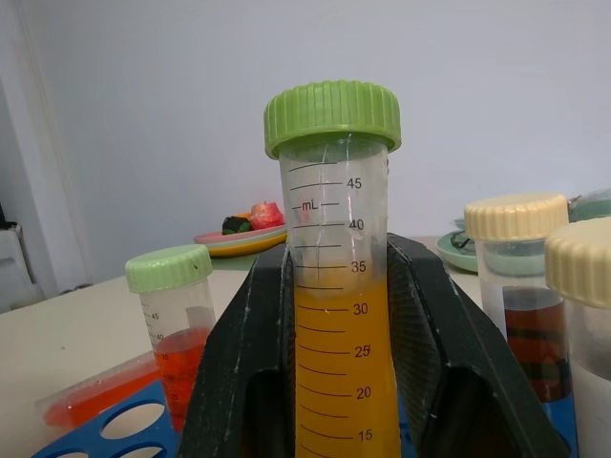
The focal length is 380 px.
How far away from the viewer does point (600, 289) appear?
8.6 cm

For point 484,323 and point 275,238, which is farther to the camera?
point 275,238

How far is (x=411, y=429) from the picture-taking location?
0.076m

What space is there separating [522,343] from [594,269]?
69 mm

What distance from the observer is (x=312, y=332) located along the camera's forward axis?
86 mm

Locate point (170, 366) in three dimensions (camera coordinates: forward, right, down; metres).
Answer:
(0.154, -0.053, 0.057)

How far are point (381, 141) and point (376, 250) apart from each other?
0.024 metres

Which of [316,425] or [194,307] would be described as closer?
[316,425]

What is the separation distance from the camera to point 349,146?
0.079m

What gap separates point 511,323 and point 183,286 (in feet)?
0.425

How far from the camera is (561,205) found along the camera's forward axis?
127 millimetres

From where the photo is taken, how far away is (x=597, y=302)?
0.284 ft

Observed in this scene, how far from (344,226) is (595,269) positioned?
0.196 ft

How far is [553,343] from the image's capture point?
138mm

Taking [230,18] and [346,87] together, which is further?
[230,18]

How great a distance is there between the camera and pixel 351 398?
85 millimetres

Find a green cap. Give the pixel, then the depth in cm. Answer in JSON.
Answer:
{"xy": [332, 116], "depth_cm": 7.6}

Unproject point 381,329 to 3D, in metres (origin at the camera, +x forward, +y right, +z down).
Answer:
(0.087, 0.019, 0.024)
